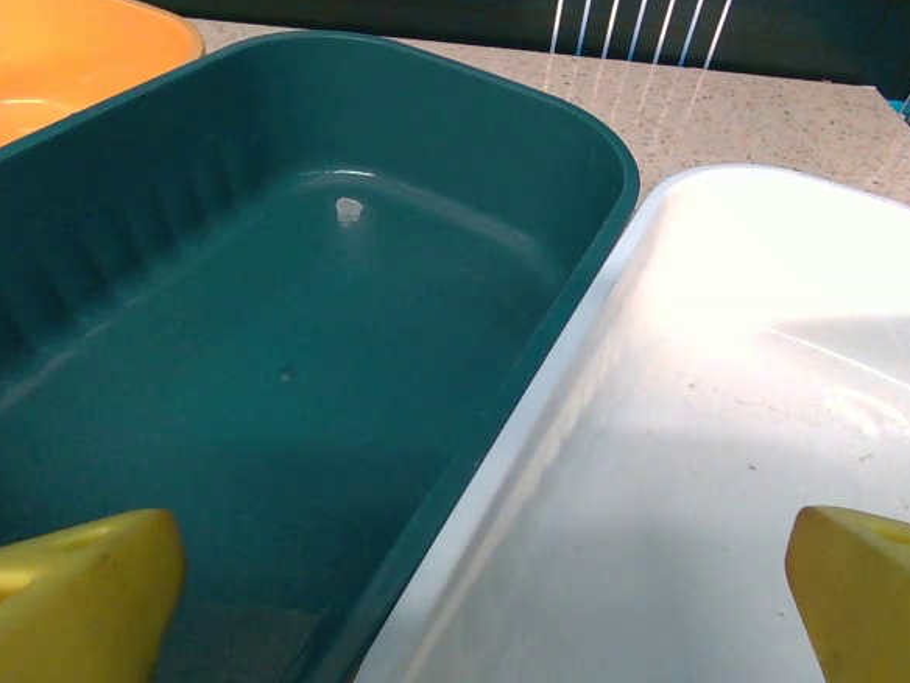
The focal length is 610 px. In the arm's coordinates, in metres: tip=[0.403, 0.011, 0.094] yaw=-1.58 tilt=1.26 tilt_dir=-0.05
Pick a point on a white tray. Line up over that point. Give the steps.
White tray: at (772, 364)
Going straight down, the gripper lands at: (469, 603)
Offset right in the picture ≈ 0.118 m
Offset up in the picture ≈ 0.109 m
Picture right, in the arm's axes = (cos(yaw), sin(yaw)) = (cos(-1.58), sin(-1.58)) = (-0.009, -1.000)
Picture up, in the arm's axes = (-sin(yaw), cos(yaw)) = (1.000, -0.009)
Move = offset right * picture right + offset up * picture up = 0.118 * (-0.009, -1.000) + 0.109 * (1.000, -0.009) = (0.108, -0.119) m
New position = tip + move = (0.403, 0.011) + (0.108, -0.119) = (0.511, -0.108) m
Distance to move = sqrt(0.108^2 + (-0.119)^2) = 0.161 m
Lined up already (within 0.02 m)? 0.161 >= 0.02, so no
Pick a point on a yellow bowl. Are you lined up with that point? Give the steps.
Yellow bowl: at (61, 44)
Going straight down, the gripper lands at: (469, 603)
Offset right in the picture ≈ -0.195 m
Offset up in the picture ≈ 0.253 m
Picture right, in the arm's axes = (cos(yaw), sin(yaw)) = (cos(-1.58), sin(-1.58)) = (-0.009, -1.000)
Picture up, in the arm's axes = (-sin(yaw), cos(yaw)) = (1.000, -0.009)
Move = offset right * picture right + offset up * picture up = -0.195 * (-0.009, -1.000) + 0.253 * (1.000, -0.009) = (0.255, 0.193) m
New position = tip + move = (0.403, 0.011) + (0.255, 0.193) = (0.658, 0.204) m
Distance to move = sqrt(0.255^2 + 0.193^2) = 0.320 m
Lined up (within 0.02 m)? 0.320 >= 0.02, so no
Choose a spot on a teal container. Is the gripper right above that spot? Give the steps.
Teal container: at (279, 278)
Going straight down, the gripper lands at: (469, 603)
Offset right in the picture ≈ -0.071 m
Offset up in the picture ≈ 0.137 m
Picture right, in the arm's axes = (cos(yaw), sin(yaw)) = (cos(-1.58), sin(-1.58)) = (-0.009, -1.000)
Picture up, in the arm's axes = (-sin(yaw), cos(yaw)) = (1.000, -0.009)
Move = offset right * picture right + offset up * picture up = -0.071 * (-0.009, -1.000) + 0.137 * (1.000, -0.009) = (0.138, 0.070) m
New position = tip + move = (0.403, 0.011) + (0.138, 0.070) = (0.541, 0.081) m
Distance to move = sqrt(0.138^2 + 0.070^2) = 0.155 m
Lined up (within 0.02 m)? 0.155 >= 0.02, so no
